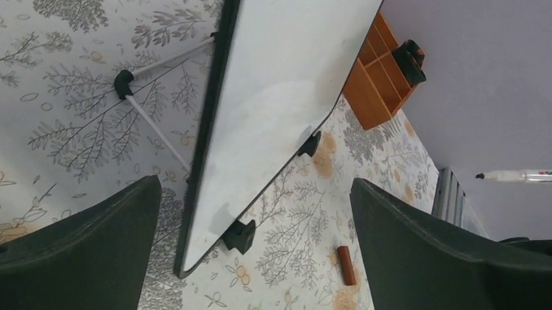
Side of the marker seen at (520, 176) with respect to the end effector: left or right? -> right
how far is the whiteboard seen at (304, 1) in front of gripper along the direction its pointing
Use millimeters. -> 89 millimeters
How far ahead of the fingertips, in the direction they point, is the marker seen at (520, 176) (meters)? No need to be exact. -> 0.05 meters
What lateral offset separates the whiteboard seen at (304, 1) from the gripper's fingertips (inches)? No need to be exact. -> right by 1 inch
